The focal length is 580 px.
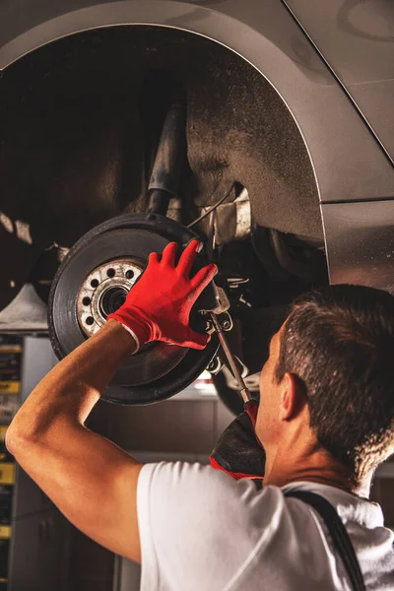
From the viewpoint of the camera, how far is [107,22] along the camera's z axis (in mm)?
1020

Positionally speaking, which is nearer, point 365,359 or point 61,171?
point 365,359

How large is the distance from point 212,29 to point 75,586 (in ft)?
14.2

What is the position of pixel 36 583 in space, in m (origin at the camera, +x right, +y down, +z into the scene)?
(-1.04, 1.87, 3.79)

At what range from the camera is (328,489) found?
2.23 feet

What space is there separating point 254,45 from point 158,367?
564 millimetres

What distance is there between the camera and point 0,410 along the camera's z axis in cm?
357

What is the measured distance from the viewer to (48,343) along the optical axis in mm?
3854

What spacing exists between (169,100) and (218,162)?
18 centimetres

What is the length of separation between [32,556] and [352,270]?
11.8ft

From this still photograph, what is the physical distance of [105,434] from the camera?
4.62 meters

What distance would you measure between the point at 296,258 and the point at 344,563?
816mm

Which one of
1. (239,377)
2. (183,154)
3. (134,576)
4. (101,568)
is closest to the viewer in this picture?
(239,377)

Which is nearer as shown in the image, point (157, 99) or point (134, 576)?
point (157, 99)

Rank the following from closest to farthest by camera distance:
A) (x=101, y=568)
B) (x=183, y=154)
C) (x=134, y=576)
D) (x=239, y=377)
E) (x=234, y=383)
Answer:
(x=239, y=377)
(x=183, y=154)
(x=234, y=383)
(x=134, y=576)
(x=101, y=568)

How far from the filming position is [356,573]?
621 millimetres

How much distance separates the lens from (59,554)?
418cm

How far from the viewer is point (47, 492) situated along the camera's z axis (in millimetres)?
709

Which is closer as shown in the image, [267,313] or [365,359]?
[365,359]

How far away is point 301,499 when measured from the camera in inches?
26.0

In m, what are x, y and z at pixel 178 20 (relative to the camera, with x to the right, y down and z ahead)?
(-0.03, -0.46, 0.98)

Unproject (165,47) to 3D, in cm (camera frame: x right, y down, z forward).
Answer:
(-6, -50, 117)

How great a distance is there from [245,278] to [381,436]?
0.65m
